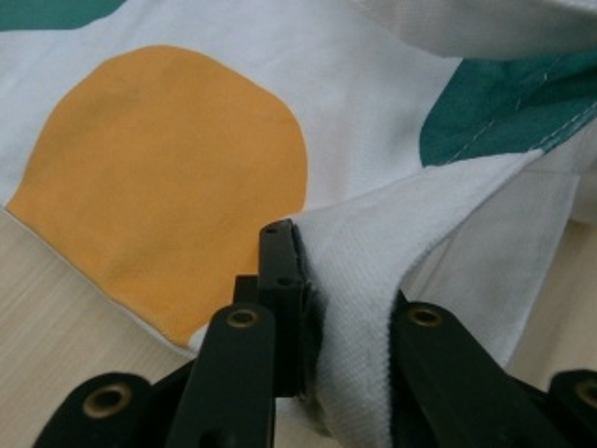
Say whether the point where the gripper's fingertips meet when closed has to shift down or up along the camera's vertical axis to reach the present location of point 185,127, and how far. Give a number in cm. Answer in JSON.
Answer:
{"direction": "up", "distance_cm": 5.2}

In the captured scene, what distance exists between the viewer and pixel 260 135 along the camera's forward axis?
0.184 meters

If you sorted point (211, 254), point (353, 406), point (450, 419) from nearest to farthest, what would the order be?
point (450, 419) < point (353, 406) < point (211, 254)

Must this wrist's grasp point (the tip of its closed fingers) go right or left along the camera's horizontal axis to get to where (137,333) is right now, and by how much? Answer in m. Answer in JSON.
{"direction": "left", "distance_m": 0.072}

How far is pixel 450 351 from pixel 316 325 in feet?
0.097

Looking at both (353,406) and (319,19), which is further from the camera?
(319,19)

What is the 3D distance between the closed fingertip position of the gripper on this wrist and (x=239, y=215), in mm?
64

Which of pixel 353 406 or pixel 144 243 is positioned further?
pixel 144 243

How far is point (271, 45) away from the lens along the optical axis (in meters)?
0.202

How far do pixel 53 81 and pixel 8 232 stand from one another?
8.7cm

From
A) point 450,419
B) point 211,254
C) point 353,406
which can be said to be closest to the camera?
point 450,419

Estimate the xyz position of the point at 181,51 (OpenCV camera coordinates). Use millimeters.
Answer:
(-59, -87, 201)

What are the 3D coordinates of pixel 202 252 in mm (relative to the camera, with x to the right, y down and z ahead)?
(-39, 12, 163)

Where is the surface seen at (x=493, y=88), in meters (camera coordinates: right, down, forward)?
(0.084, -0.059, 0.179)

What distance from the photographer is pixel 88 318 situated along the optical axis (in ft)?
0.575

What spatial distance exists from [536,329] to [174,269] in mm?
139

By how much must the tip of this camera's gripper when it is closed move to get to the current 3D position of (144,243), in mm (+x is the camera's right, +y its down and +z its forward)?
(-67, 1, 50)

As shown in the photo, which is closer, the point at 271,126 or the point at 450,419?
the point at 450,419

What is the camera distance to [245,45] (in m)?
0.202

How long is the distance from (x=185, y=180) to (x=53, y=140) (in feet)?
0.218

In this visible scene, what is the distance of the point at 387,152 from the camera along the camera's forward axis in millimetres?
178

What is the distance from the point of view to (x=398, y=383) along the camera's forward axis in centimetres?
7.1

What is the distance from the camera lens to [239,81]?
0.642ft

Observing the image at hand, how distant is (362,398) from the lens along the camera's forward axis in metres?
0.074

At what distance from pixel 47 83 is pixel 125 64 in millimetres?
39

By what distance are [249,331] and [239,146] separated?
0.127m

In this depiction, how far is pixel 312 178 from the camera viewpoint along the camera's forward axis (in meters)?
0.177
